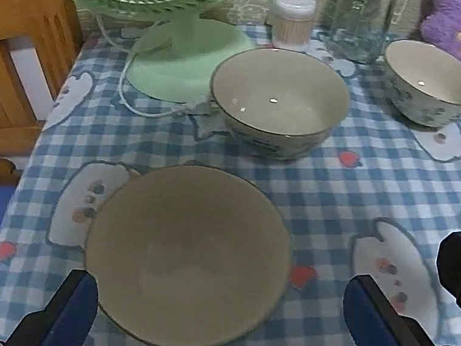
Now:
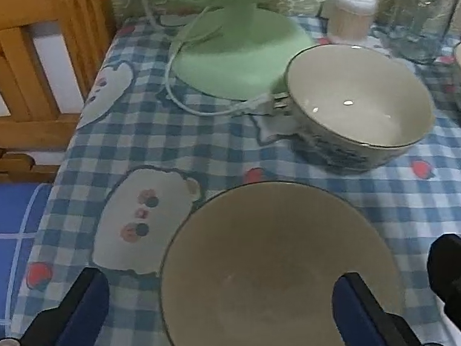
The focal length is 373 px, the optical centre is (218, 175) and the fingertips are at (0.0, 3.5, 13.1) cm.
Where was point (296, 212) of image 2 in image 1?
[207, 193]
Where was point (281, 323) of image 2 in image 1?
[195, 287]
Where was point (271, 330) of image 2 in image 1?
[187, 293]
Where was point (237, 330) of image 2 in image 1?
[157, 292]
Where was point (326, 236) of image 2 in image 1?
[233, 212]
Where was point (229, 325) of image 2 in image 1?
[151, 287]
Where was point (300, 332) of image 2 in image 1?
[212, 290]
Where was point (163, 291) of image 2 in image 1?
[87, 257]
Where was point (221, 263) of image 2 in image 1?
[143, 236]
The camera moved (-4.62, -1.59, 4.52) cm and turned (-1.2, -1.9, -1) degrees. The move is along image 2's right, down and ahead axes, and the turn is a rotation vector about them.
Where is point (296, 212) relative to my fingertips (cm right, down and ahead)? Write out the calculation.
Same point in image 1: (207, 193)
Lens distortion: small
With the camera's turn undone = (207, 193) rotated by (1.2, 1.9, 1) degrees = (219, 185)
Parallax in x = 219 − 296 = -77 px
Pixels from centre = 219 − 218 = 1 px
Depth = (focal length × move right − pixels from centre × move ahead) / parallax = (373 × (-4.62) − 1 × 4.52) / (-77) = (-1723.26 − 4.52) / (-77) = -1727.78 / (-77) = 22.4 cm
Right of the camera ≈ 4.8 cm
Down from the camera ≈ 2.3 cm
From the fingertips = (right, down, depth) − fingertips = (4.8, 2.3, 22.4) − (0.0, 3.5, 13.1) = (4.8, -1.2, 9.3) cm
Would closing now pinch that exact spot? no
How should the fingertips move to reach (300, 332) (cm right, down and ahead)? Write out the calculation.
Same point in image 1: (212, 290)
Lens distortion: too large to triangulate
Estimated depth ≈ 20.2 cm
Right of the camera ≈ 4.9 cm
Down from the camera ≈ 9.2 cm
From the fingertips = (right, down, depth) − fingertips = (4.9, 9.2, 20.2) − (0.0, 3.5, 13.1) = (4.9, 5.7, 7.1) cm
Would closing now pinch that exact spot? no
